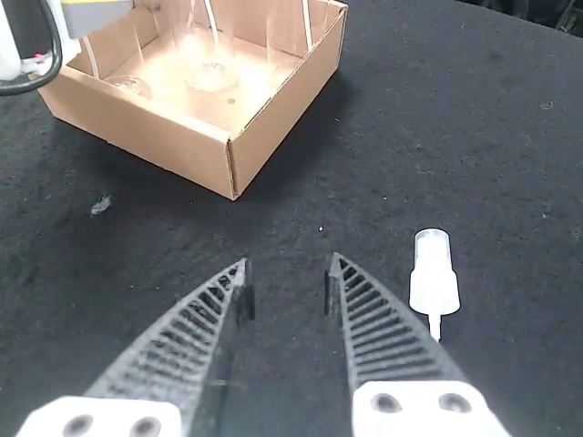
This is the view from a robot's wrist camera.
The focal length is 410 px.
From the look of it, pixel (577,224) is 9.6 in from the camera.
Pixel (262,299) has a depth from the camera of 8.5 in.
Seen from the camera, pixel (231,280) lies at a depth of 4.7 in.
The estimated depth of pixel (14,36) from the camera is 6.8 in.
The 3D distance between pixel (199,341) and pixel (577,224) comes to 9.6 in.
